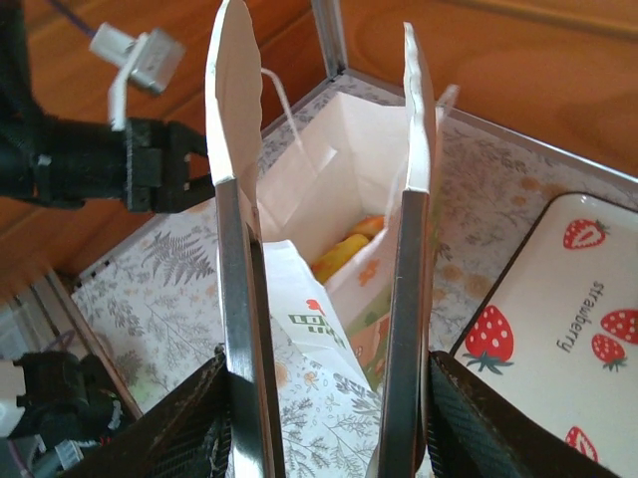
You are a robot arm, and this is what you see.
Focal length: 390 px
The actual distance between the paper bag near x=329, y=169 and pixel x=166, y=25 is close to 16.3 in.
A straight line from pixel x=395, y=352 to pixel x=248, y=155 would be 2.6 in long.
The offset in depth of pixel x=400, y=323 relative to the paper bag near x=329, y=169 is -13.4 in.
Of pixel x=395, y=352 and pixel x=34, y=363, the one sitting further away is pixel x=34, y=363.
